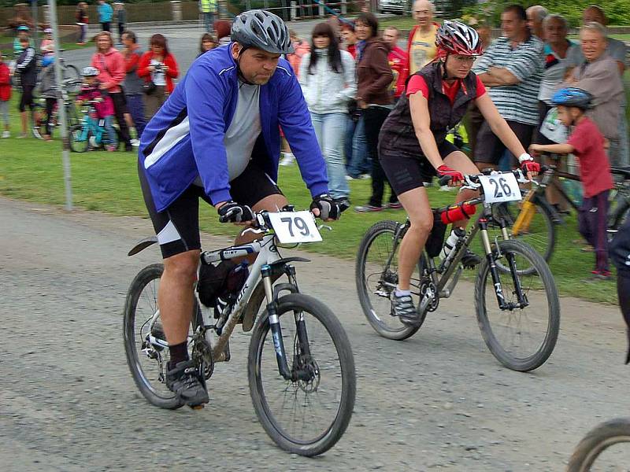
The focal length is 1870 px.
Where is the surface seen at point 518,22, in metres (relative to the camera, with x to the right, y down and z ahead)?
(2.00, -2.10, 18.33)

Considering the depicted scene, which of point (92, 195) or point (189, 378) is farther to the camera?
point (92, 195)

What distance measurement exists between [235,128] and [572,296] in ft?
19.7

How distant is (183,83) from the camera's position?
888cm

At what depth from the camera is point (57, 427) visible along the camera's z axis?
9.41m

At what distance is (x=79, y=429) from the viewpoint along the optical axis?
9370 mm

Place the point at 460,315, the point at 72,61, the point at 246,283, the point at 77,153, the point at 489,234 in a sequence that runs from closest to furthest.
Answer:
the point at 246,283, the point at 489,234, the point at 460,315, the point at 77,153, the point at 72,61

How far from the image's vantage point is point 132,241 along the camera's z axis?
18.4 meters

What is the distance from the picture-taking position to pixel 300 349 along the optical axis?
8438 mm

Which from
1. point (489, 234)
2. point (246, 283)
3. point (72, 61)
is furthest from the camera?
point (72, 61)

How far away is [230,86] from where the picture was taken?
8709 mm

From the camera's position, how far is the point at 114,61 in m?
31.0

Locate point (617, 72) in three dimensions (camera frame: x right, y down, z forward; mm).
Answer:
(2810, -1517, 17342)

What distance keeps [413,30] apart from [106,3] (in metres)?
53.8

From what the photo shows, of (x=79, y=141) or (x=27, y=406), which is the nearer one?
(x=27, y=406)

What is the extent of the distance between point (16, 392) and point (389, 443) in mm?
2444

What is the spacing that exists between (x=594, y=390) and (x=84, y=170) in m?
17.8

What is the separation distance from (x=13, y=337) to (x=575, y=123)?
567cm

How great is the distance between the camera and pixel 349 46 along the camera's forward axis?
23.5 meters

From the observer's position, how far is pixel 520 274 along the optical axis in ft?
35.7

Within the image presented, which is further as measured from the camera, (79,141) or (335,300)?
(79,141)

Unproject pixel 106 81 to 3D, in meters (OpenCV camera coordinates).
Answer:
(-3.47, -2.58, 31.17)

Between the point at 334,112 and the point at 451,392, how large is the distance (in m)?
11.1
